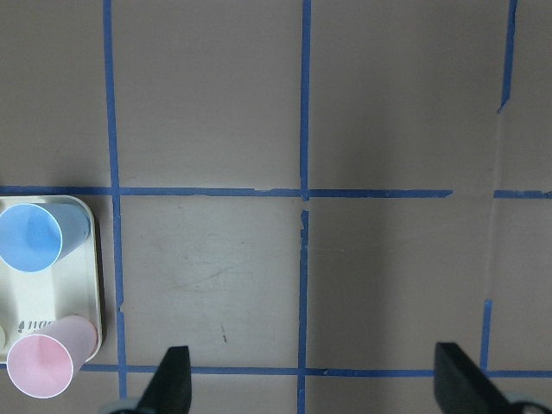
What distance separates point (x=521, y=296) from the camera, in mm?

Close to 514 mm.

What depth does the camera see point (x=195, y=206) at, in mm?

Roughly 511 mm from the viewpoint.

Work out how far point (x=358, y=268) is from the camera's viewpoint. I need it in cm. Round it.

52 cm.

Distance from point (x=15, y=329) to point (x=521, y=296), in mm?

~669 mm

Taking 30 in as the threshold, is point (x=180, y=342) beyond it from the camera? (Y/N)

N.

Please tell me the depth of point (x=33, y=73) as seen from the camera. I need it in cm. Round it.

Its depth is about 49 cm.

